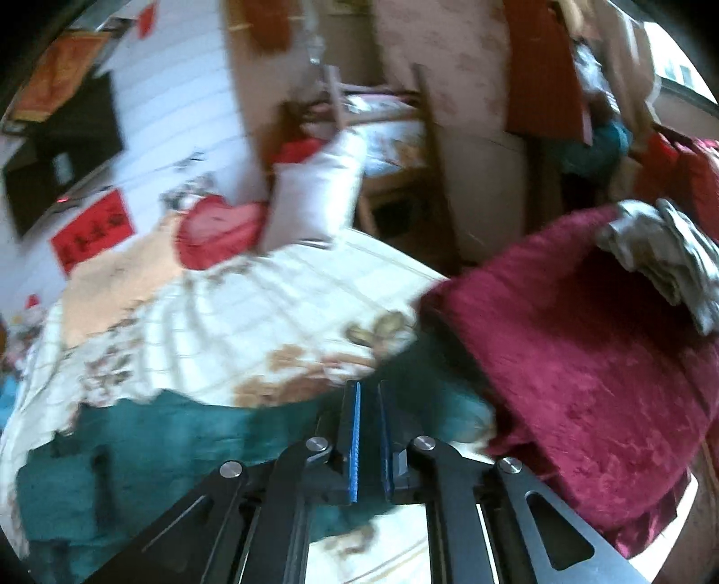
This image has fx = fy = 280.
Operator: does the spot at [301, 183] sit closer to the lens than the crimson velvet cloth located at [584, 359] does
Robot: no
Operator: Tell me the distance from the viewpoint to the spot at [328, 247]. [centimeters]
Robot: 60.3 cm from the camera.
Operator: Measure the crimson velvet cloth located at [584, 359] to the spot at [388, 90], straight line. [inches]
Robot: Around 39.9 in.
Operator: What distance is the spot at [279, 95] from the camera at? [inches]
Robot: Depth: 34.7 in.
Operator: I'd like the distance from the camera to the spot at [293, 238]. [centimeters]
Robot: Roughly 67.8 cm from the viewpoint.
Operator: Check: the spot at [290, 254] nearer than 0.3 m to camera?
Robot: no
